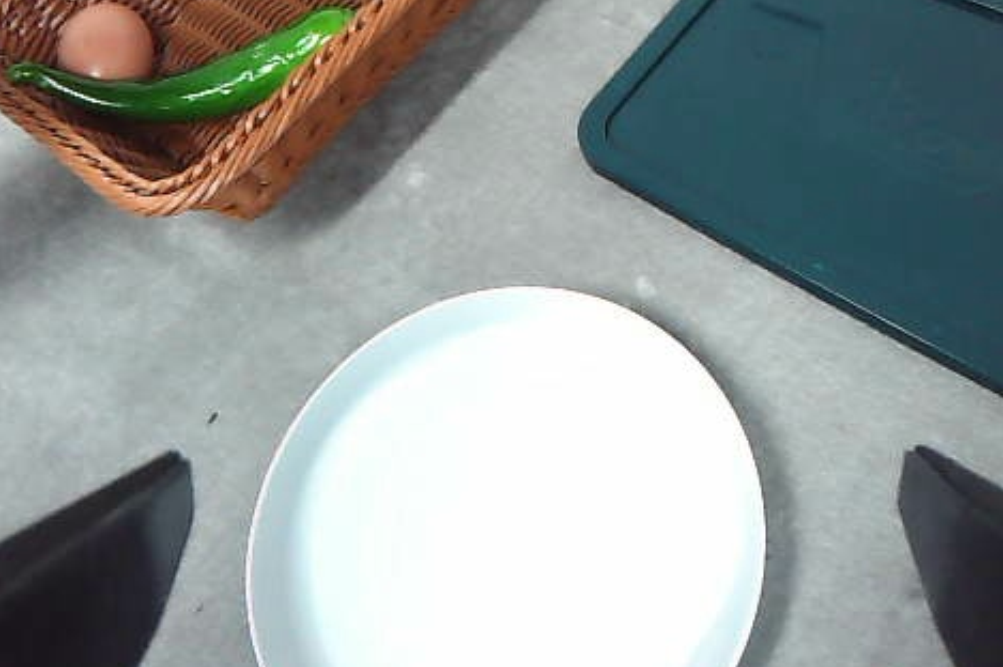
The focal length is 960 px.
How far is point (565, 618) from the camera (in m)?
0.330
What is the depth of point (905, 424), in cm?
34.2
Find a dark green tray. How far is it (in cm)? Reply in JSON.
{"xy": [914, 167], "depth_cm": 38.8}
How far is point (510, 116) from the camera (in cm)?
45.3
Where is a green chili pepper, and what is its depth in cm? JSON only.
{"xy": [197, 80], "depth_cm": 45.5}
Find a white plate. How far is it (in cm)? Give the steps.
Location: (510, 533)
Edges: (251, 525), (764, 525)
Apparent span = 764 - 251 = 513 px
Physical span: about 18.4 cm
Distance = focal length * physical span / apparent span = 960 * 18.4 / 513 = 34.4 cm
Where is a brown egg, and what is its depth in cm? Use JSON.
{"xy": [107, 39], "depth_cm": 47.1}
